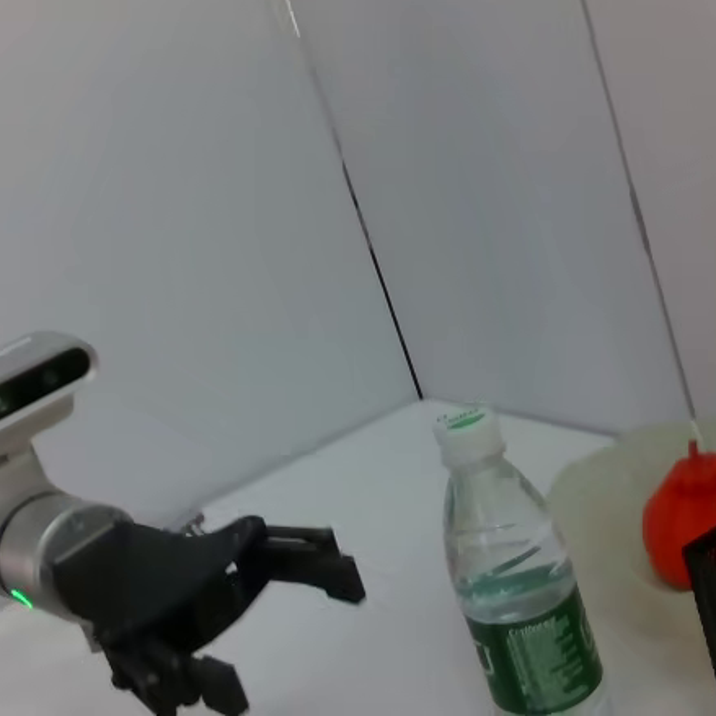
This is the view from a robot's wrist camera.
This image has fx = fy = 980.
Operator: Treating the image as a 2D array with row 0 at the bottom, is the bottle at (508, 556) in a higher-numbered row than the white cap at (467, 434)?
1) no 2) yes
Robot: 1) no
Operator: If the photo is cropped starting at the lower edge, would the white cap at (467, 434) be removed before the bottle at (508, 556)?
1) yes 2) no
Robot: 2) no
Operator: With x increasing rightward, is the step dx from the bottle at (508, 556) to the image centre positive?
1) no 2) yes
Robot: 1) no
